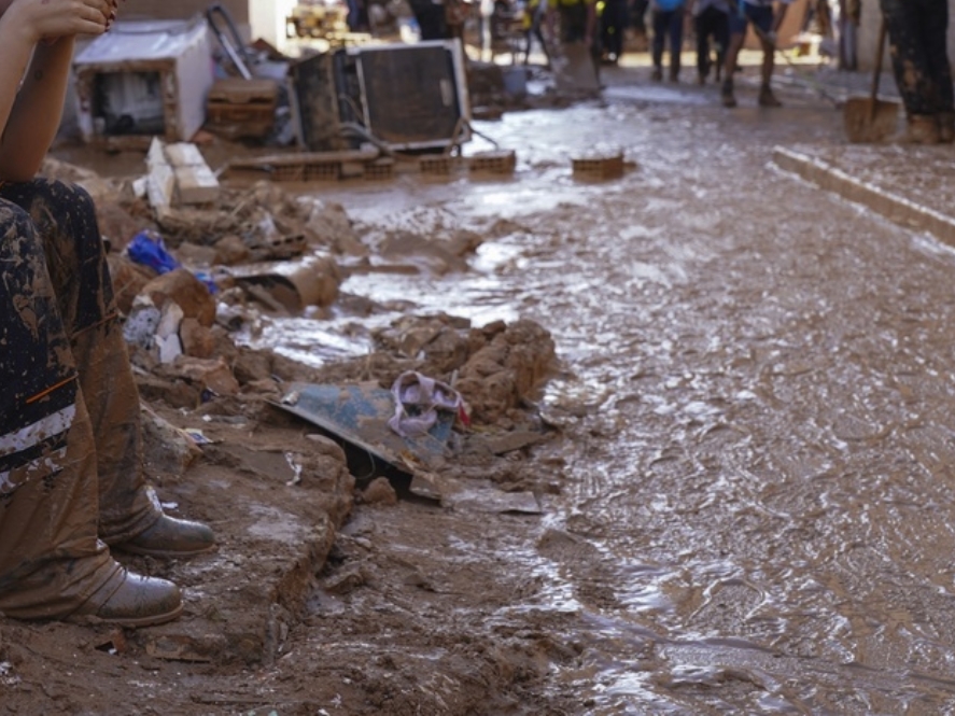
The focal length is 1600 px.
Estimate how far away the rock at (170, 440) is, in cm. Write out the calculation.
Opposite edges: (140, 405), (199, 455)
Actual size ≈ 17.7 cm
Apparent size = √((199 − 140)² + (455 − 405)²) = 77 px
Distance = focal length × actual size / apparent size = 1600 × 17.7 / 77 = 367.8 cm
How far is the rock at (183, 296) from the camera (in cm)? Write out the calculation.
Opposite edges: (157, 277), (210, 327)
Actual size ≈ 24.1 cm
Apparent size = √((210 − 157)² + (327 − 277)²) = 73 px
Distance = focal length × actual size / apparent size = 1600 × 24.1 / 73 = 528.2 cm
